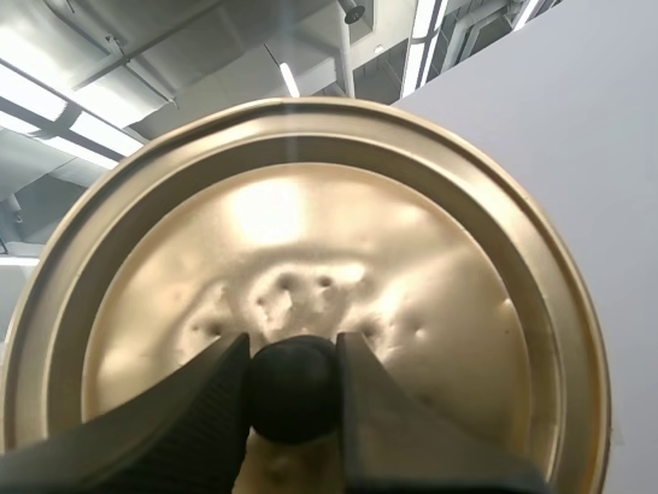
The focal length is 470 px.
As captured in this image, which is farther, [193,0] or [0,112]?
[193,0]

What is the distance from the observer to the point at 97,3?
5.954ft

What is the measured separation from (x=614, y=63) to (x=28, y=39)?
2.094 metres

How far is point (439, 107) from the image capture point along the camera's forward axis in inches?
21.73

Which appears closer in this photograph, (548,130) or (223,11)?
(548,130)

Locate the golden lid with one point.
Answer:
[301,252]

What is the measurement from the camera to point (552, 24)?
0.555 m

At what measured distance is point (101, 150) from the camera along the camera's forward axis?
4.173 feet

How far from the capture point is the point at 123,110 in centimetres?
237.6

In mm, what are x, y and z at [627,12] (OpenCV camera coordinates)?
(354, -279, 535)

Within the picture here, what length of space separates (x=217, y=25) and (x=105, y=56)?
505 mm

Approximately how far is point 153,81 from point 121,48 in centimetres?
24.3

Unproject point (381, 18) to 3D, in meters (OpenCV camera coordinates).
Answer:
(0.338, -1.478, 2.985)

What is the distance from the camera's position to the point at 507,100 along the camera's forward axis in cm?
53.1

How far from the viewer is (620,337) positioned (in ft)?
1.339

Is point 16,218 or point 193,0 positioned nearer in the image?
point 193,0

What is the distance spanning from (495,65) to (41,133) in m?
1.017

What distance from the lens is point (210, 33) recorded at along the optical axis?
6.987ft
